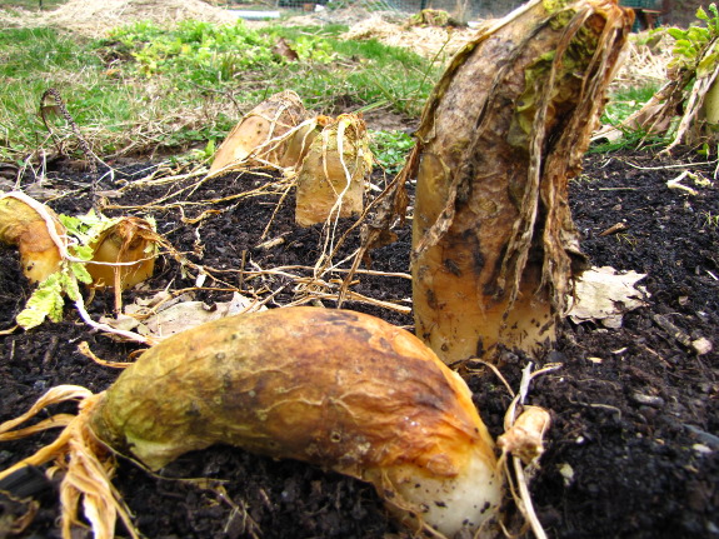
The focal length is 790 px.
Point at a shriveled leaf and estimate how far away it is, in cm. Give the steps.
Position in the image: (43, 304)
Endpoints: (24, 328), (60, 274)
Span in pixels = sqrt((60 - 24)^2 + (328 - 274)^2) = 65 px
Actual span: about 5.0 cm
Depth = focal length * actual span / span in pixels = 790 * 5.0 / 65 = 60.8 cm
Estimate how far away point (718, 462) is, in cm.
43.0
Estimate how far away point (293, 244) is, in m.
0.794
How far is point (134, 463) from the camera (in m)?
0.462
